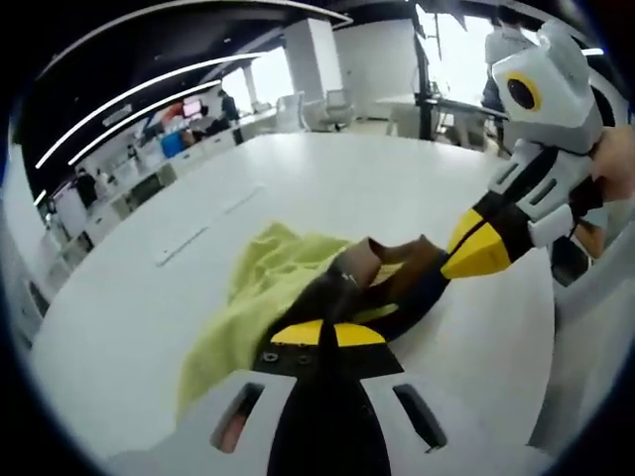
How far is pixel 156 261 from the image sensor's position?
0.314 m

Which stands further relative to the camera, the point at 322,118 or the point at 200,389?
the point at 322,118

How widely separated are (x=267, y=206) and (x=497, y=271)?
0.375m

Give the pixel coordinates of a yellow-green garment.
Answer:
(259, 283)

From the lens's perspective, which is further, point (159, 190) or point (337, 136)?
point (159, 190)

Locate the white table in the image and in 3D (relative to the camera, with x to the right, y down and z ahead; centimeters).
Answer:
(327, 178), at (0.3, -11.3, 44.0)

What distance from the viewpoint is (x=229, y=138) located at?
2.066m

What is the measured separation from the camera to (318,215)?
0.339 m

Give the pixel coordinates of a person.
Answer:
(506, 45)

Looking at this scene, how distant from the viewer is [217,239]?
0.334 m

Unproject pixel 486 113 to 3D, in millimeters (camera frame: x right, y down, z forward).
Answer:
(500, -370, 433)

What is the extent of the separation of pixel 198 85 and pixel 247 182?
27.482 feet

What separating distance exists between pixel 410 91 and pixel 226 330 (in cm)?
508.2

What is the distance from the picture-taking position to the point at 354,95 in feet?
14.536

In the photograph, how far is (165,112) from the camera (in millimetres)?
5028

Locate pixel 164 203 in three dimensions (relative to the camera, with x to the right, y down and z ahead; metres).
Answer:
(-0.556, -0.096, 0.559)

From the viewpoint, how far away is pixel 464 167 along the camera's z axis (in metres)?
0.405

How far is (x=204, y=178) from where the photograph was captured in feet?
2.080

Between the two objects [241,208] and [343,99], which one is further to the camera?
[343,99]

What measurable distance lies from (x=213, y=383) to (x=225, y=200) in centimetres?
41.4
